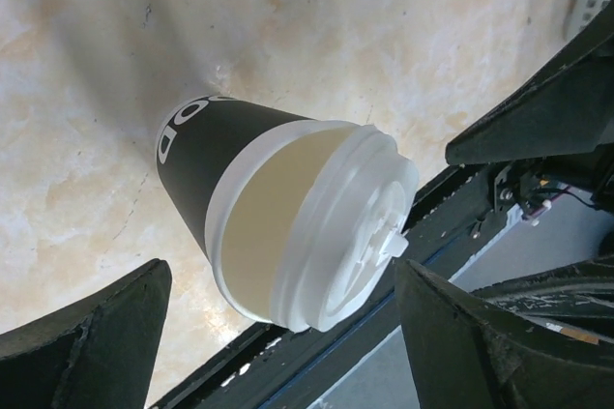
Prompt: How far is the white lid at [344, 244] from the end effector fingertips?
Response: 25 mm

